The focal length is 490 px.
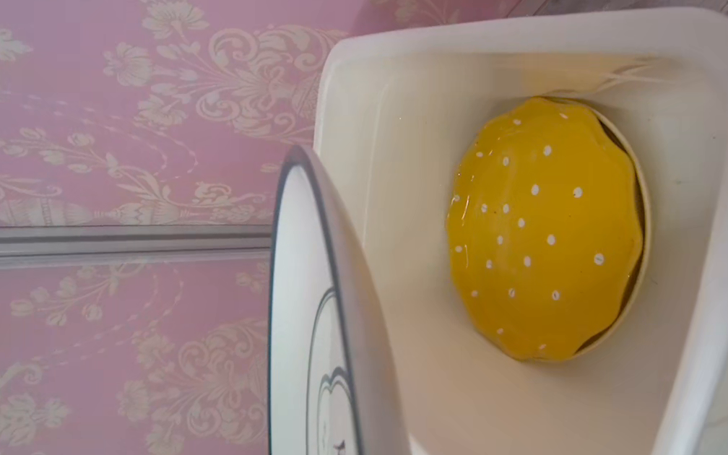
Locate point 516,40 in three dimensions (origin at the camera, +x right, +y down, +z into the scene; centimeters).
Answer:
(6.8, -7.6, 21.9)

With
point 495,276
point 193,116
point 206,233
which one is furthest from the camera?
point 206,233

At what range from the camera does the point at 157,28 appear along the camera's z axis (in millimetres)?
434

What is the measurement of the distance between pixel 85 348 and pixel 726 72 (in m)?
0.724

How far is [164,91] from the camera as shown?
49.8 centimetres

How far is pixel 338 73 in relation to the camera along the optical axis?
38.8 cm

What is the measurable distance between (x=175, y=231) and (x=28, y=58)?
33.5 centimetres

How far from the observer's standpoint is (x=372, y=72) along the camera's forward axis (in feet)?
1.262

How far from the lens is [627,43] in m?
0.173

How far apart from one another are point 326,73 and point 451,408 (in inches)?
9.99

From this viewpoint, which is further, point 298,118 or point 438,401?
point 298,118

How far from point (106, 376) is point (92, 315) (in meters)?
0.080

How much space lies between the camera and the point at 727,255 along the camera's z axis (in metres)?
0.139

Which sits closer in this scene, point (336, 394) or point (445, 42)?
point (336, 394)

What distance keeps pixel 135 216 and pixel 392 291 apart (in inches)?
16.63

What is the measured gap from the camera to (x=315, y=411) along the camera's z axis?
0.170 meters

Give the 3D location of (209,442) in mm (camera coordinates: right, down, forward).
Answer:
(-211, 282, 671)

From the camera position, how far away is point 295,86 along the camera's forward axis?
52.5 cm

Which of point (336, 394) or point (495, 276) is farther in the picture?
point (495, 276)

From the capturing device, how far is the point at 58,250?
2.228 ft

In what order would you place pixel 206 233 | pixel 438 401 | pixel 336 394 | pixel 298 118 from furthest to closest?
pixel 206 233, pixel 298 118, pixel 438 401, pixel 336 394

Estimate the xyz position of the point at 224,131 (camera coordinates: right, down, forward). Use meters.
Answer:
(-0.151, -0.096, 0.574)

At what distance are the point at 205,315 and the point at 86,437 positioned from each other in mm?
206
